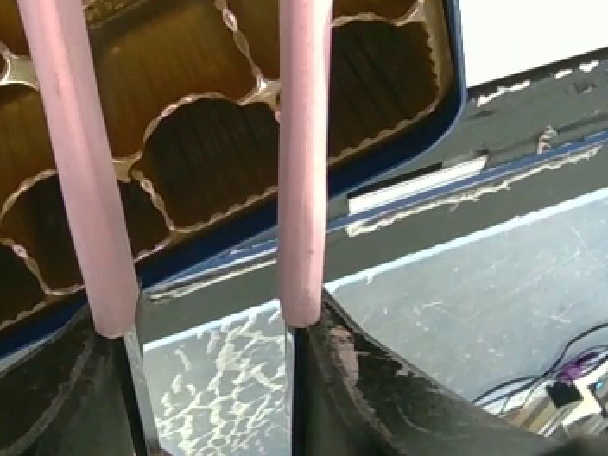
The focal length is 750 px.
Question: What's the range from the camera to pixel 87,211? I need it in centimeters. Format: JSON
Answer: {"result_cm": 9.7}

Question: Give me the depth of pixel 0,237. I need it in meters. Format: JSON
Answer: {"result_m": 0.200}

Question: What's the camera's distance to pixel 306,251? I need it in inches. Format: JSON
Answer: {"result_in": 4.3}

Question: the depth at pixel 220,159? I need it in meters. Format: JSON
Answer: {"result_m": 0.219}

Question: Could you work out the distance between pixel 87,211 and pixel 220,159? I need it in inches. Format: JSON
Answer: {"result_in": 4.8}

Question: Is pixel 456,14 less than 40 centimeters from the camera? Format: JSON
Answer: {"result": true}

